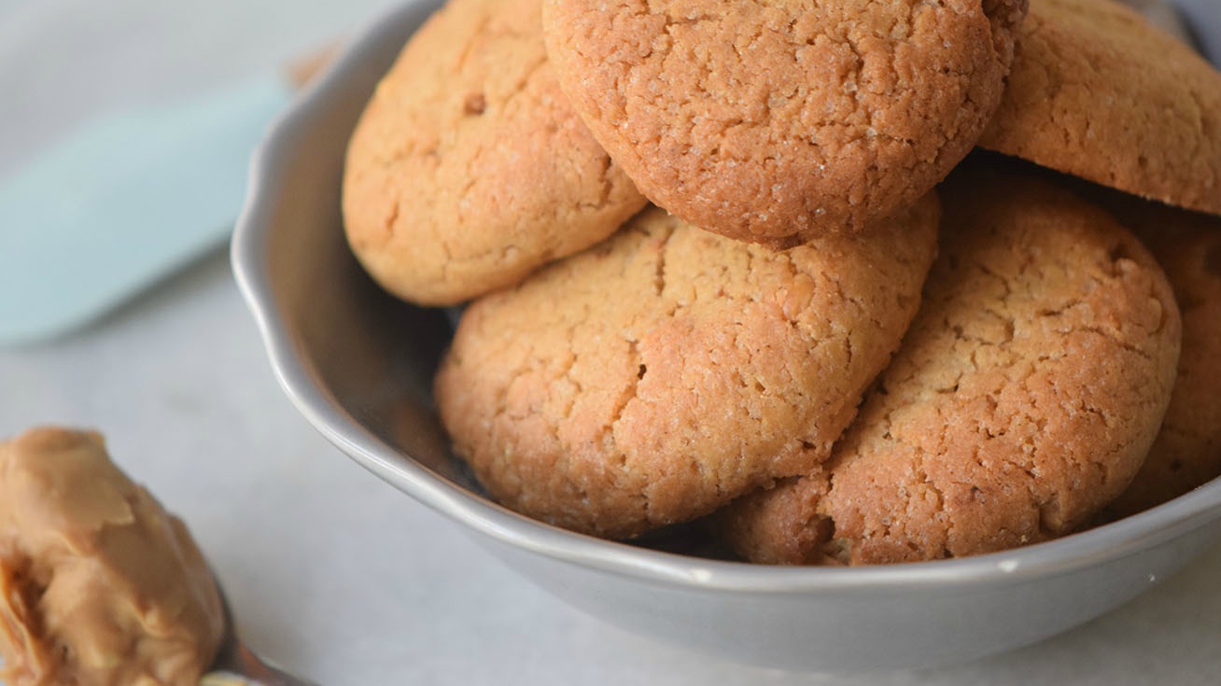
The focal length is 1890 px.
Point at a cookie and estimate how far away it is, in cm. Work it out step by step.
Location: (675, 367)
Edge pixels: (453, 439), (919, 287)
Size in the image = √((919 - 453)² + (439 - 287)²) = 490 px
Physical size ≈ 6.5 cm
Depth = focal length · physical size / size in the image = 1890 · 6.5 / 490 = 25.1 cm
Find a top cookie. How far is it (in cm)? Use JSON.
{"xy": [780, 10], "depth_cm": 23.8}
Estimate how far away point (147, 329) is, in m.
0.344
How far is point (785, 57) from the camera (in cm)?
23.6
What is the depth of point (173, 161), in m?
0.371
